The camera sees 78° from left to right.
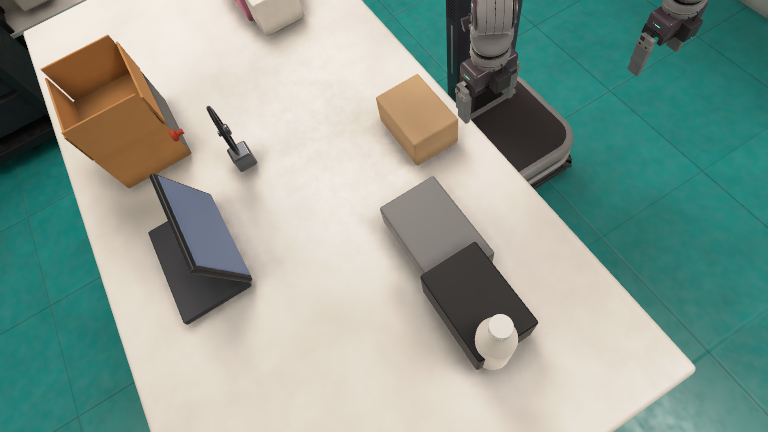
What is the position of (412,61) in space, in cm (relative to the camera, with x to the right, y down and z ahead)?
(7.6, -41.2, 126.6)

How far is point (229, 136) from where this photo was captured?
3.716 feet

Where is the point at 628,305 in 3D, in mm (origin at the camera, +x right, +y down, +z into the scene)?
(475, 174, 923)

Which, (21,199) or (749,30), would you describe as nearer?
(749,30)

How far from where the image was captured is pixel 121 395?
1.773 meters

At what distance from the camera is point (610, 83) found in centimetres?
208.7

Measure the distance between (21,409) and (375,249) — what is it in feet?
5.538

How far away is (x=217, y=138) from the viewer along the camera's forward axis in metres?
1.241

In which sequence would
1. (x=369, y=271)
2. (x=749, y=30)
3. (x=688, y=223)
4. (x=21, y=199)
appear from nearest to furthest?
(x=369, y=271)
(x=688, y=223)
(x=749, y=30)
(x=21, y=199)

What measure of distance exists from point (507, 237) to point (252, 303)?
0.568 m

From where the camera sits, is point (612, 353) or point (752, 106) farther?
point (752, 106)

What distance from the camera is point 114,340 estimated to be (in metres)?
1.872

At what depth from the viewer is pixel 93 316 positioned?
193.0cm

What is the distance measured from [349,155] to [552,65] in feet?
4.689

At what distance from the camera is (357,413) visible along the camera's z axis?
903 millimetres

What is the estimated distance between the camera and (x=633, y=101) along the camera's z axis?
2031mm

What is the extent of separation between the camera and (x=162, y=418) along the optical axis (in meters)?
0.948

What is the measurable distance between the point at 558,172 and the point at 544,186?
10.3 cm

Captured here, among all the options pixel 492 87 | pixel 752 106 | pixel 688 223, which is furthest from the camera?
pixel 752 106

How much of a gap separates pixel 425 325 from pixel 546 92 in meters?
1.527

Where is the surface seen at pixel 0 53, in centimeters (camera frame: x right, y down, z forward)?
(-164.1, -69.5, 203.1)

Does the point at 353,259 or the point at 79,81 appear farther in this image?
the point at 79,81

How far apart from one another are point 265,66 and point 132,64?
33.7 centimetres
